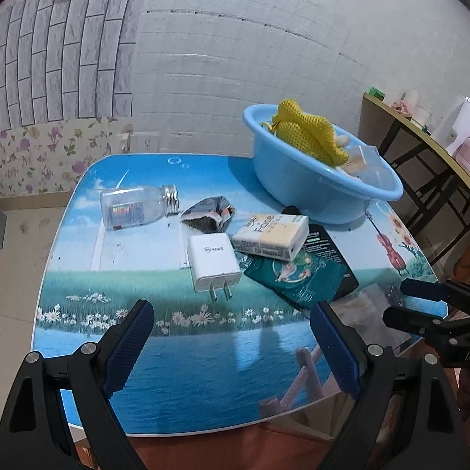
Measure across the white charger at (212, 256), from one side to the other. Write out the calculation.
Physical span ≈ 4.9 cm
Opposite edges: (208, 234), (219, 288)
Span in the image = sqrt((219 - 208)^2 + (288 - 234)^2) = 55 px
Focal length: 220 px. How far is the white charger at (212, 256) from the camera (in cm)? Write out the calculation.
Depth = focal length * physical span / span in the image = 220 * 4.9 / 55 = 19.6 cm
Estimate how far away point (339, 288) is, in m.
0.19
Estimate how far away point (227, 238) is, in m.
0.20
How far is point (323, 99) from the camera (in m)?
0.68
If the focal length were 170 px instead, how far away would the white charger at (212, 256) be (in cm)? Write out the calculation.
Depth = focal length * physical span / span in the image = 170 * 4.9 / 55 = 15.1 cm
